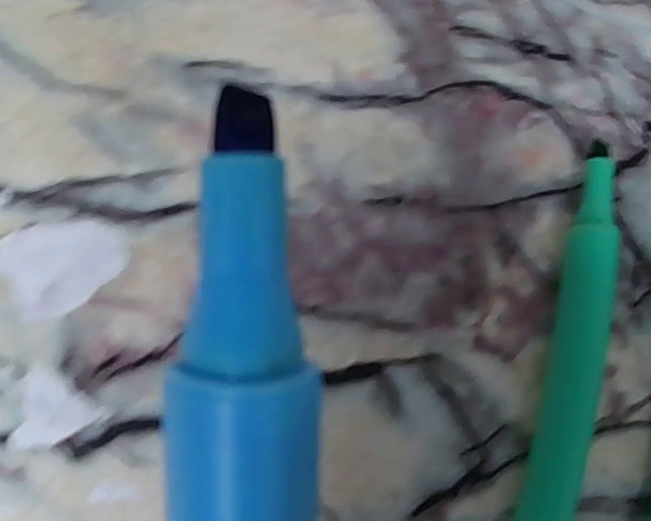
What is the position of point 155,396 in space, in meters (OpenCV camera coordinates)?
(-0.040, 0.033, 0.158)

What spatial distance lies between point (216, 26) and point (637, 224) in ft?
0.427

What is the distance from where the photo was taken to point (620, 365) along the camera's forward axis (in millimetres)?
170

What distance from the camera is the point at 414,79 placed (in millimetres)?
180

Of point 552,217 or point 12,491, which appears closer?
point 12,491

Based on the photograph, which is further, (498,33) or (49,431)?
(498,33)

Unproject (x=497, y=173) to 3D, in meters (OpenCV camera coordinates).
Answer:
(0.046, -0.022, 0.176)

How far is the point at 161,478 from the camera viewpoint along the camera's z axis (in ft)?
0.505

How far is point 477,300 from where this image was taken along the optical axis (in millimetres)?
169

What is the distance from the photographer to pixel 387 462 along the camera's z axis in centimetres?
16.0

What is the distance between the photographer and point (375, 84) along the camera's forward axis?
0.178 m

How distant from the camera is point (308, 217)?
0.556ft

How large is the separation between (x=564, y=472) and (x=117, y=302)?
11.6 cm

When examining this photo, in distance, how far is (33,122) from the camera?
6.59 inches

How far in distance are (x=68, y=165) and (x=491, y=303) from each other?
0.372 ft

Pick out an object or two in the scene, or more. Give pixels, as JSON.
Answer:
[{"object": "blue pen", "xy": [243, 383]}]

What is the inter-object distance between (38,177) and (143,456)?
76mm

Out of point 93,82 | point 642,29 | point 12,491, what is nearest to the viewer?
point 12,491
